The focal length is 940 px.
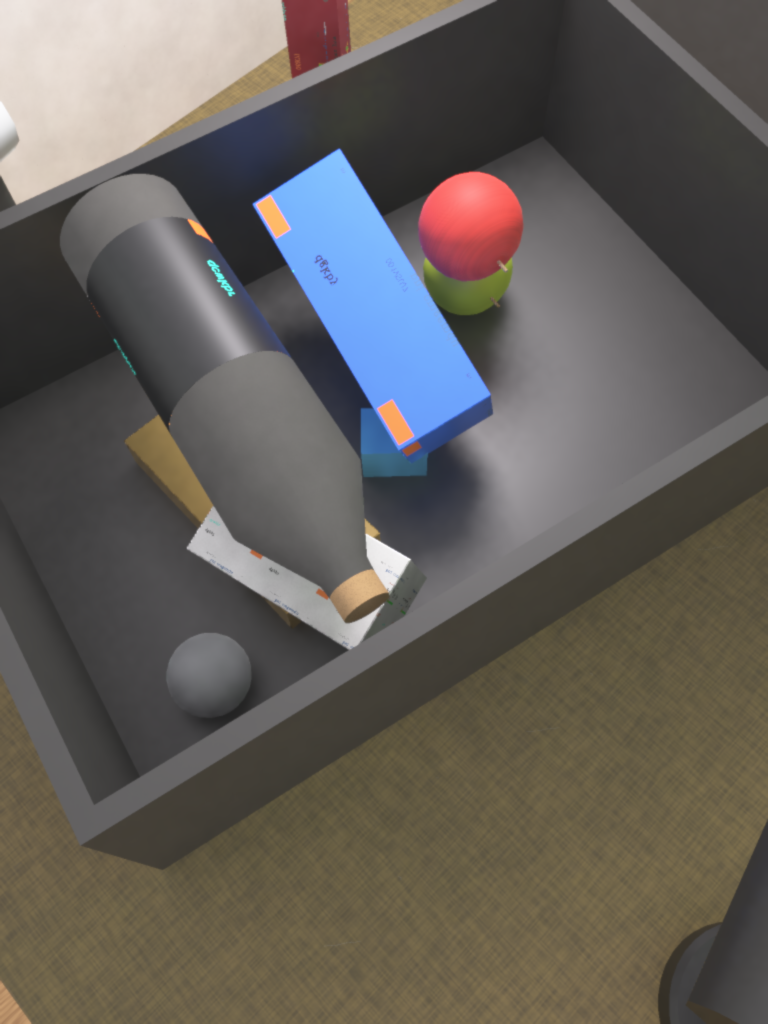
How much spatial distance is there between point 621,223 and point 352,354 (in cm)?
32.8

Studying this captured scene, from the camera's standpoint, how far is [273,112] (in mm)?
673

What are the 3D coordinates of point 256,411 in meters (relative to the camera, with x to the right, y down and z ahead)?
(-0.072, -0.056, 0.525)

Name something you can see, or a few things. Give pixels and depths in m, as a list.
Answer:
- ball (209, 675): 0.608 m

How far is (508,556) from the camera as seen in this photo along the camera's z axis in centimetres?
51.7

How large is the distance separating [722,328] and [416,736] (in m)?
0.422

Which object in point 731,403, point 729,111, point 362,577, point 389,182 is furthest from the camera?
point 389,182

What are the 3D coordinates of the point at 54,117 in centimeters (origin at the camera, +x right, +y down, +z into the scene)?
(-35.6, -42.6, 101.1)

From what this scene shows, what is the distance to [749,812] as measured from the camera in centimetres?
62.0

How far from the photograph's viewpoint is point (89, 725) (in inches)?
22.34

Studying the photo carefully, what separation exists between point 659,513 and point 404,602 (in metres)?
0.173

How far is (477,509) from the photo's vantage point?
0.713 metres

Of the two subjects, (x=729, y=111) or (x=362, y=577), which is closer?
(x=362, y=577)

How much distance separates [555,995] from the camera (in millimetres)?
578

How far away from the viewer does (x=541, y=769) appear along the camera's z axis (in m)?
0.635

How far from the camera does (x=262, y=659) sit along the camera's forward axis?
668 mm

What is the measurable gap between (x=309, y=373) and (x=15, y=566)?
0.278 meters

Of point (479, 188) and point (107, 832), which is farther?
point (479, 188)
